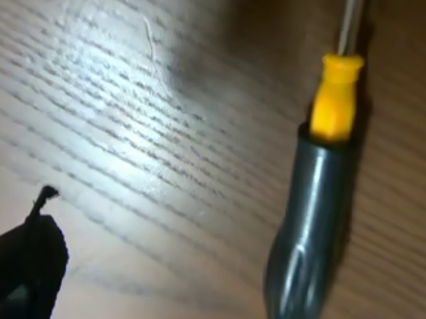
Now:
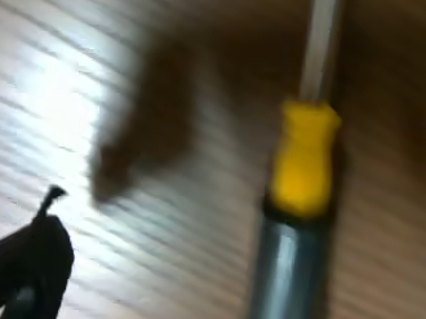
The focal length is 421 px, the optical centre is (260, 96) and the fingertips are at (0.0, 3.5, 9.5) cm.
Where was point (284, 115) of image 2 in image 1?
[323, 64]
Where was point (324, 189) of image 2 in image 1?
[351, 121]
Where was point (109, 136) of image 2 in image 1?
[174, 75]
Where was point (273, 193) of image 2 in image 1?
[309, 125]
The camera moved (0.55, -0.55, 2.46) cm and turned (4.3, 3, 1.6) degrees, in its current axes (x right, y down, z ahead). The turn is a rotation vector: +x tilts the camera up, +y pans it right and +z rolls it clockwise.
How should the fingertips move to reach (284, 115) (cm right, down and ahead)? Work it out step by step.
Same point in image 1: (323, 64)
Lens distortion: small
Corrected for the turn = (323, 64) rotated by (-4.3, -3, -1.6) degrees = (300, 94)
Disparity in y = 94 − 115 = -21 px
Pixels from centre = 94 − 96 = -2 px
Depth = (focal length × move down − pixels from centre × move ahead) / disparity = (421 × (-0.55) − (-2) × 2.46) / (-21) = (-231.55 − (-4.92)) / (-21) = -226.63 / (-21) = 10.8 cm
Right of the camera = (x − centre x) × depth / focal length = (284 − 260) × 10.8 / 421 = 0.6 cm
Down from the camera = (y − centre y) × depth / focal length = (115 − 96) × 10.8 / 421 = 0.5 cm
Offset = (right, down, depth) − fingertips = (0.6, 0.5, 10.8) − (0.0, 3.5, 9.5) = (0.6, -3.0, 1.3) cm
Would closing now pinch that exact spot? no
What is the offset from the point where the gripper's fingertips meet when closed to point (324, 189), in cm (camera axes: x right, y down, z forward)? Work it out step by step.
Same point in image 1: (351, 121)
Lens distortion: small
Corrected for the turn = (351, 121) rotated by (-4.3, -3, -1.6) degrees = (330, 150)
Disparity in y = 150 − 189 = -39 px
Pixels from centre = 150 − 96 = 54 px
Depth = (focal length × move down − pixels from centre × move ahead) / disparity = (421 × (-0.55) − 54 × 2.46) / (-39) = (-231.55 − 132.84) / (-39) = -364.39 / (-39) = 9.3 cm
Right of the camera = (x − centre x) × depth / focal length = (324 − 260) × 9.3 / 421 = 1.4 cm
Down from the camera = (y − centre y) × depth / focal length = (189 − 96) × 9.3 / 421 = 2.1 cm
Offset = (right, down, depth) − fingertips = (1.4, 2.1, 9.3) − (0.0, 3.5, 9.5) = (1.4, -1.4, -0.2) cm
Would closing now pinch that exact spot? maybe
